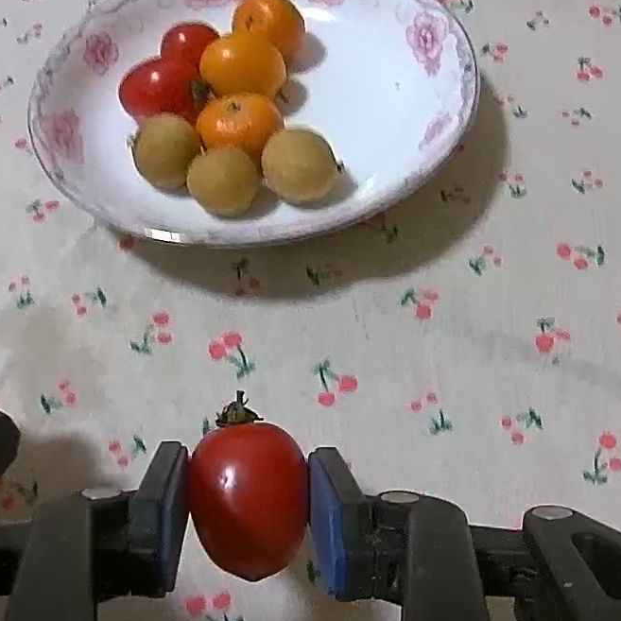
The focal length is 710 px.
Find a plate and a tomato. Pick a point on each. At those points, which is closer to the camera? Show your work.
Plate: pixel (381, 75), depth: about 30.3 cm
Tomato: pixel (250, 479), depth: about 13.6 cm
Comparison: 13.6 < 30.3
Answer: tomato
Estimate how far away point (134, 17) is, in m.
0.326
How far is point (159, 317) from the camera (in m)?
0.260
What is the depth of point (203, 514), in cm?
13.7
